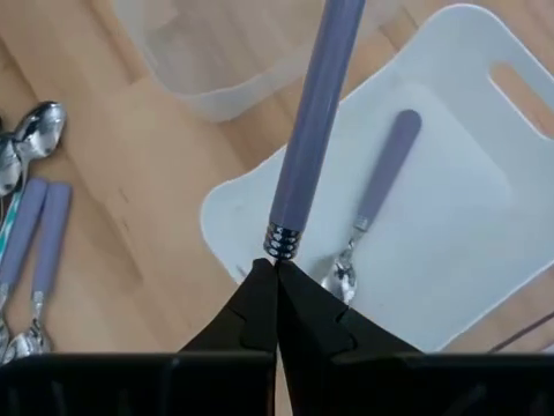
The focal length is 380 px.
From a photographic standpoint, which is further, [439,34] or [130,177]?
[130,177]

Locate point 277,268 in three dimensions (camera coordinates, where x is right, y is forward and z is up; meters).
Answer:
(0.000, 0.100, -0.016)

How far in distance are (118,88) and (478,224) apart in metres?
0.29

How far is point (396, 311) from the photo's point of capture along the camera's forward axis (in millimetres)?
271

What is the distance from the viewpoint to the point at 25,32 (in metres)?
0.29

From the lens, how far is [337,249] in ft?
0.90

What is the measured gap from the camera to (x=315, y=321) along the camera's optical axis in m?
0.07

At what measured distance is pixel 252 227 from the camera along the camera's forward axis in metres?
0.28

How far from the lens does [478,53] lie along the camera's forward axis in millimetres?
225

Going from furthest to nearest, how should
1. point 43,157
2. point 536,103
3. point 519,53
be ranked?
point 43,157, point 536,103, point 519,53

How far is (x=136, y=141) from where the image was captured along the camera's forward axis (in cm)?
28.6

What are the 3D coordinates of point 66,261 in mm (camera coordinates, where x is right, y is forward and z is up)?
(-166, 280, -42)

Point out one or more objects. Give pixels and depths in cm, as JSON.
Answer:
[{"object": "purple-handled spoon", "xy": [322, 104], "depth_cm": 9.5}]

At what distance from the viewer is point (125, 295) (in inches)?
10.97

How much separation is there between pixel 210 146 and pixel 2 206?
17.1 centimetres

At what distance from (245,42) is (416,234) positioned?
0.19 metres

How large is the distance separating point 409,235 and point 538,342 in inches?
4.50

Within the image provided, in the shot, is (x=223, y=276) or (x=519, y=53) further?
(x=223, y=276)
